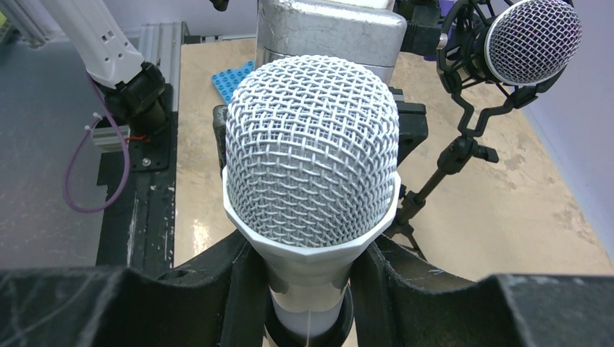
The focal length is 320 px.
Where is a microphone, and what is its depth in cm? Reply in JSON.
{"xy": [312, 180], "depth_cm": 6.5}
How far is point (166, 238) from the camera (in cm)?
49.5
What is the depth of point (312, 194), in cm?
6.6
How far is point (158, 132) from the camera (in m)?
0.576
